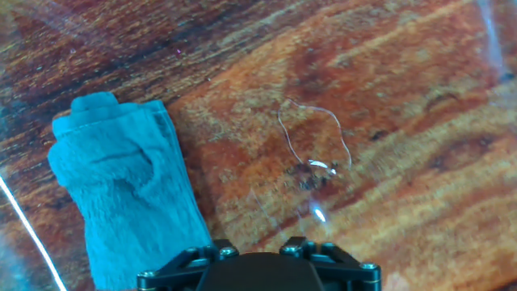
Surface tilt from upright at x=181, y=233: 64 degrees
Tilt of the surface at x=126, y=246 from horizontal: 10 degrees
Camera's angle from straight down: 4 degrees
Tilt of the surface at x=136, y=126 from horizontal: 23 degrees
